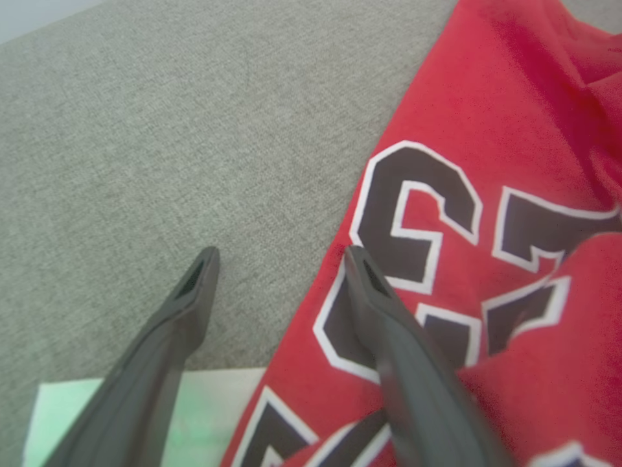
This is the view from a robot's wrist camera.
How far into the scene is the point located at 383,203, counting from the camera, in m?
0.110
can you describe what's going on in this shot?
a red piece of fabric with bold black and white printing is bunched up on a grey, textured surface. the gripper's two dark fingers reach in from the bottom, with one of them over the fabric. there's also a pale green and white flat item at the lower left.
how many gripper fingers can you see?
there are two gripper fingers in view.
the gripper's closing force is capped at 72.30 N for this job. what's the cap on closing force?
72.30 N
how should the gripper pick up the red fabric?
pinch a raised fold gently and lift slowly so the cloth doesn't slip out.
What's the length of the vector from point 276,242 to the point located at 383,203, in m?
0.039
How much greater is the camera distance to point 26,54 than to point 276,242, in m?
0.036
